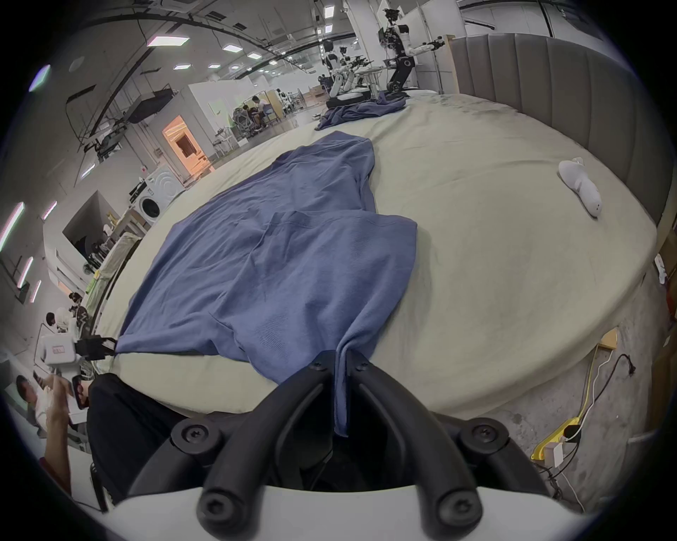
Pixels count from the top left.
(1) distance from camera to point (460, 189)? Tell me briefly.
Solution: 0.207 meters, roughly.
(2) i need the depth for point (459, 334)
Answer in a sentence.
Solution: I'd estimate 0.122 meters.
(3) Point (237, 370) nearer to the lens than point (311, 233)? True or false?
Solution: true
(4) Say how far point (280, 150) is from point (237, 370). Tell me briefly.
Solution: Best guess: 0.655 meters.
